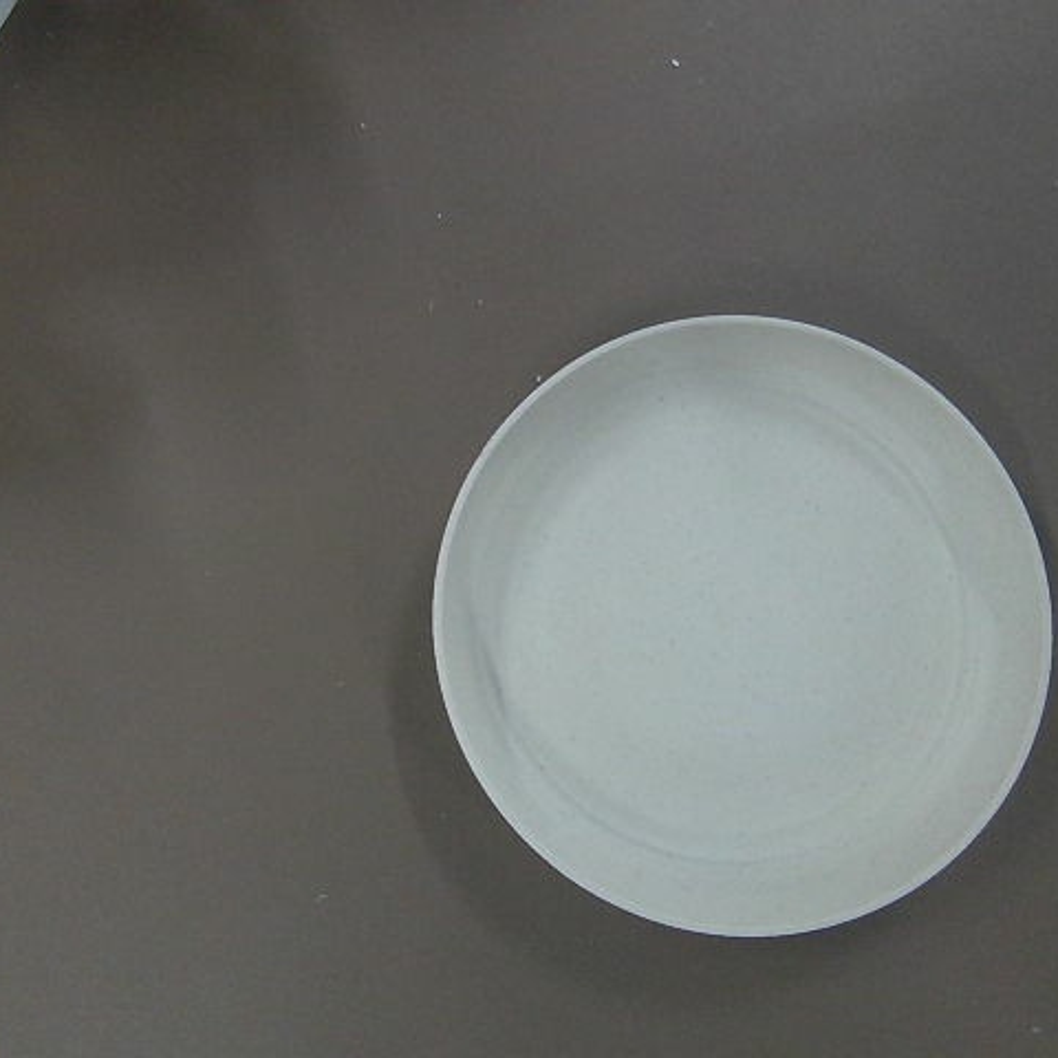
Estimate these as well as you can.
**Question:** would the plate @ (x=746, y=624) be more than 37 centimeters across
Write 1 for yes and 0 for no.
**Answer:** 0

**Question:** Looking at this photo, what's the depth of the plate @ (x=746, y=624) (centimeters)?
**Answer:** About 35.5 centimeters.

